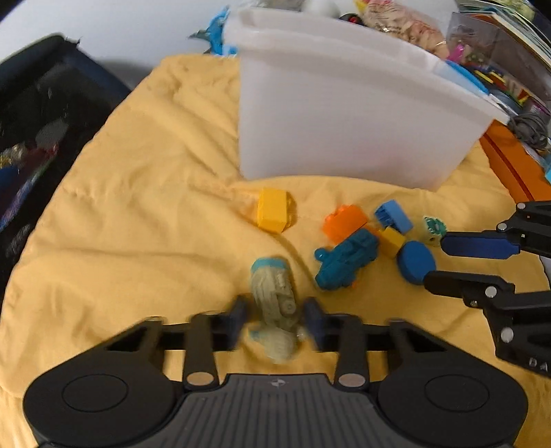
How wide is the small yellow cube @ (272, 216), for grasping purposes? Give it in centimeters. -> Approximately 2.2 centimeters.
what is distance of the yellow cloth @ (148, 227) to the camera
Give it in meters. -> Approximately 0.176 meters.
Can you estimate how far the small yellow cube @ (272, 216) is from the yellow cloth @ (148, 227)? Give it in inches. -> Approximately 3.7 inches.
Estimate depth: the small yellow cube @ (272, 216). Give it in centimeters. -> Approximately 18.3 centimeters.
